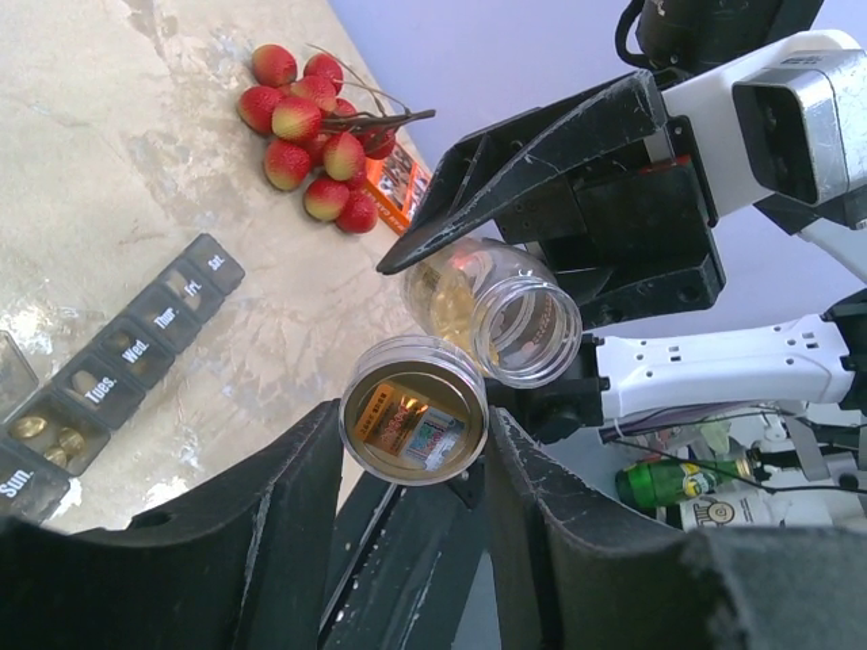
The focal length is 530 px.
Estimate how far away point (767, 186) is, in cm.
19.6
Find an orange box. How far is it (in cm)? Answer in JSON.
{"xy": [396, 183], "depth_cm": 56.8}
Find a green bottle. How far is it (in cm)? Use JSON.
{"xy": [660, 484], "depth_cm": 79.7}
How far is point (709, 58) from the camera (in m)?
0.242
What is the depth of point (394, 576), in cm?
40.8
